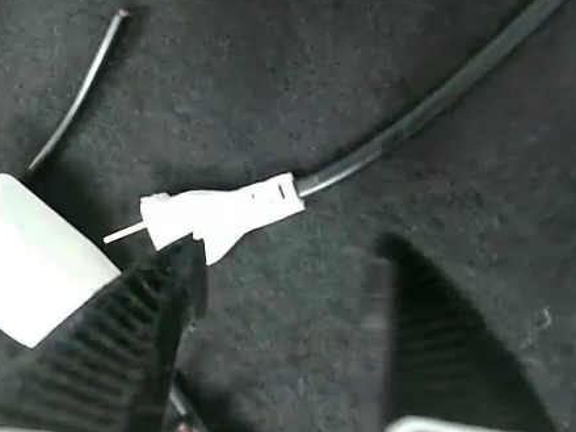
What is the distance between the camera and point (270, 146) in cm? Answer: Maybe 14.6 centimeters.
Of point (26, 71) and point (58, 363), which sits deeper in the scene? Answer: Point (26, 71).
What's the length of the vector from point (270, 146) to point (58, 363) in cm? Answer: Roughly 7.4 centimeters.
